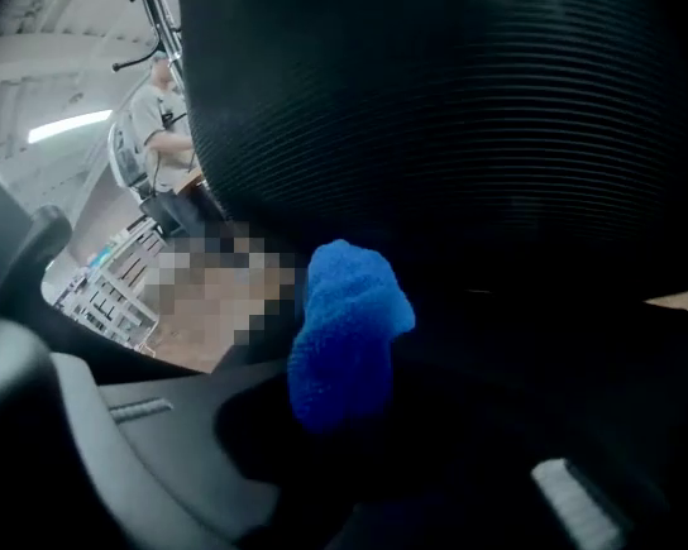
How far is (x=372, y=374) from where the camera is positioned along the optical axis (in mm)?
71

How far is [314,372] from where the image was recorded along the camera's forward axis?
6.9 cm

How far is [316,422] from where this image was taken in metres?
0.069

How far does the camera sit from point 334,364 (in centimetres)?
6.9

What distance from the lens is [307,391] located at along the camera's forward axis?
0.229 feet

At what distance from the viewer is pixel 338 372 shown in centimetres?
7.0

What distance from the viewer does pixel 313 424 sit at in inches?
2.72
